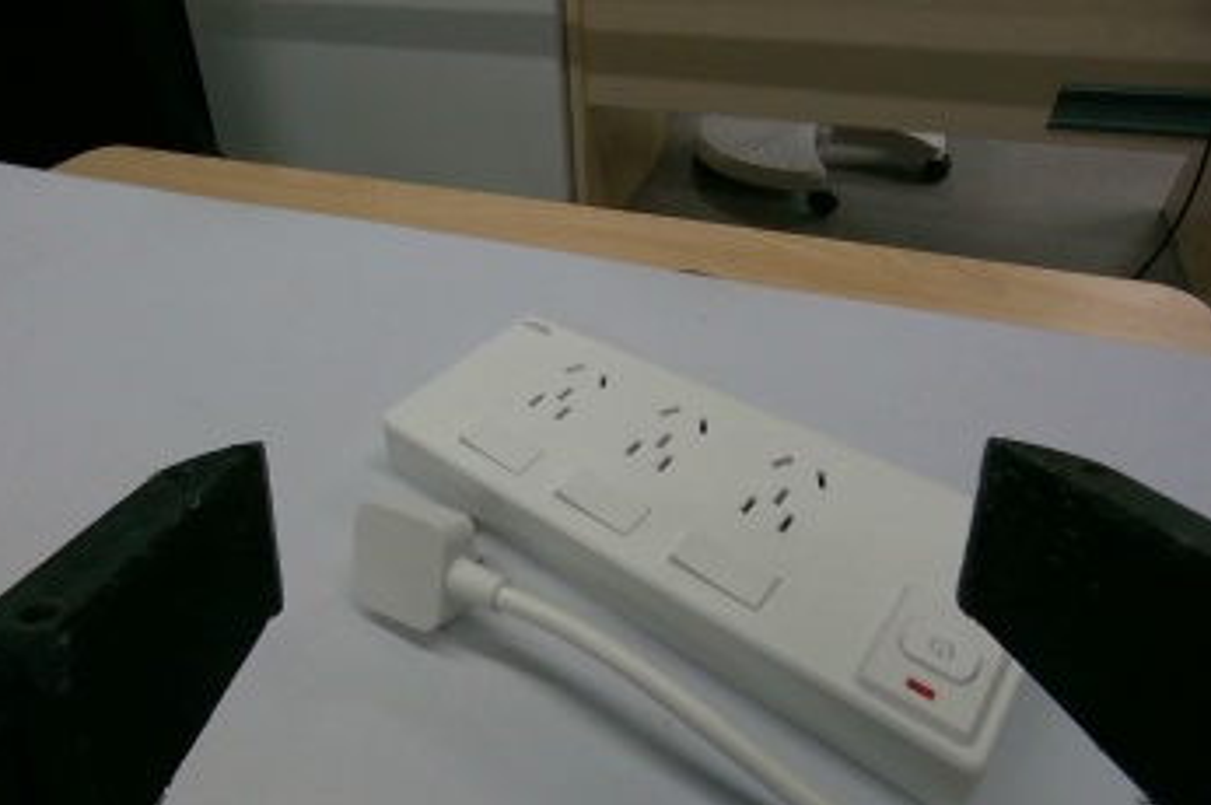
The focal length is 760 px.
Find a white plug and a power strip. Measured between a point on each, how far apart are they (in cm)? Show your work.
White plug: pixel (411, 565), depth ~ 22.6 cm
Power strip: pixel (687, 526), depth ~ 23.2 cm
Offset across the image ~ 8.4 cm
Depth offset = 23.2 - 22.6 = 0.6 cm
Total distance = sqrt(offset across the image**2 + depth offset**2) = sqrt(8.4**2 + 0.6**2) = 8.4 cm
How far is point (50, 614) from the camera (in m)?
0.060
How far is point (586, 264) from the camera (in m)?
0.405
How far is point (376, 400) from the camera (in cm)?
32.8
